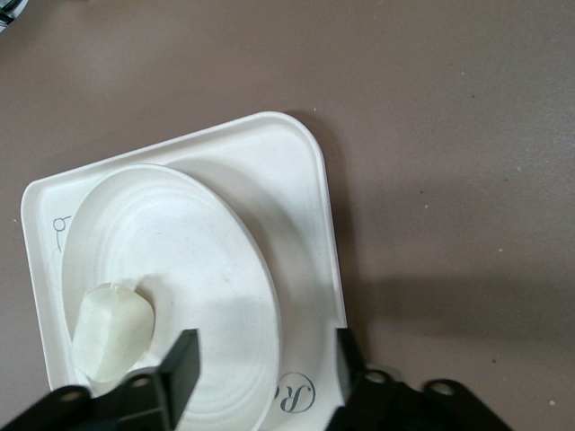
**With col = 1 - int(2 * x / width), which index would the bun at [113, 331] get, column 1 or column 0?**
column 1

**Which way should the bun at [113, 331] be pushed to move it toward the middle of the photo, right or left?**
right

